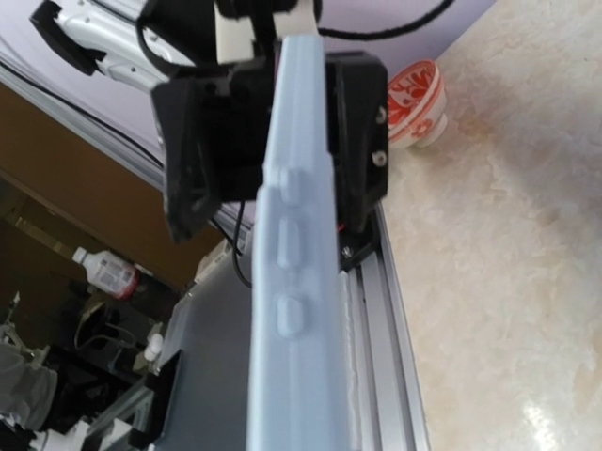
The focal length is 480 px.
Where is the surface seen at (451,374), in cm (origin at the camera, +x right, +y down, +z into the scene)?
(10.8, 10.4, 32.0)

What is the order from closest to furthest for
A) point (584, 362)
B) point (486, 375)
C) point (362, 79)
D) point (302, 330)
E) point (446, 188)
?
1. point (302, 330)
2. point (362, 79)
3. point (584, 362)
4. point (486, 375)
5. point (446, 188)

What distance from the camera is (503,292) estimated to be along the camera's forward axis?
32.3cm

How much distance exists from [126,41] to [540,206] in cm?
36.4

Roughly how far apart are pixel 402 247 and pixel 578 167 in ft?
0.595

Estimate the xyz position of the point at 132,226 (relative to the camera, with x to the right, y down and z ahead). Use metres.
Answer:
(-0.573, 0.004, 1.624)

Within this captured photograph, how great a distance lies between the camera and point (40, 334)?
12.877 feet

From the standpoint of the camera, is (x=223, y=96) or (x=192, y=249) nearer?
(x=223, y=96)

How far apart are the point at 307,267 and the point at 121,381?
3.742m

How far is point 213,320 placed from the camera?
0.752 metres

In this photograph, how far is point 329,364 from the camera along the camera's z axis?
6.0 centimetres

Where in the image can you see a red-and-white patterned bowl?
(419, 99)

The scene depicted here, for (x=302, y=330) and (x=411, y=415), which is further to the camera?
(x=411, y=415)

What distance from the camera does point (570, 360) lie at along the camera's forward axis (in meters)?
0.251

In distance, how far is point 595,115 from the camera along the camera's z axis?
336 mm

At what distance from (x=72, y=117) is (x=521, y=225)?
0.685 m

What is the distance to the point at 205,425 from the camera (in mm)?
569

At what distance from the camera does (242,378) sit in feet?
1.850
